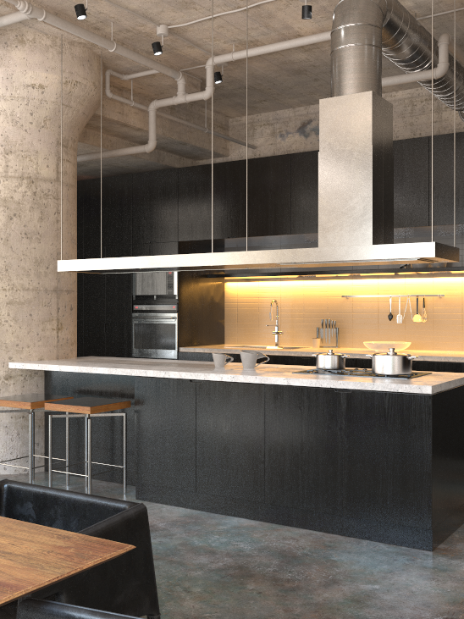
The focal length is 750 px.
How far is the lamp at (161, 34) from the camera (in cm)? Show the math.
Opposite edges: (164, 24), (155, 55)
Real span ≈ 27.6 cm
Span in pixels = √((164 - 155)² + (55 - 24)²) = 32 px
Distance = focal length × real span / span in pixels = 750 × 27.6 / 32 = 646.9 cm
